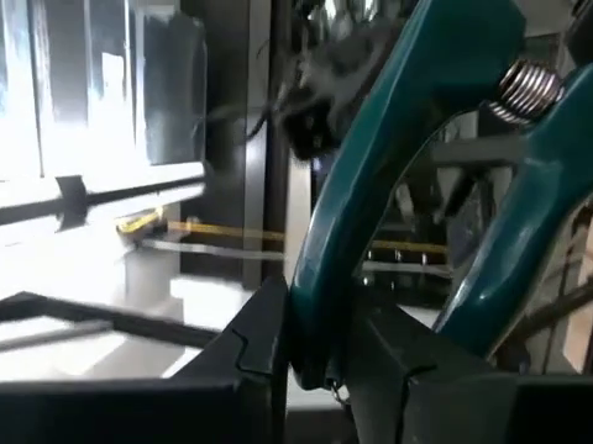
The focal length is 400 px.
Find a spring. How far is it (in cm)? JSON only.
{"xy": [529, 82], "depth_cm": 7.7}
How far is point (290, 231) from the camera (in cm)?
374.2
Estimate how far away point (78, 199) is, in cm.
154.8
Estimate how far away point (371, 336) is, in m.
0.073
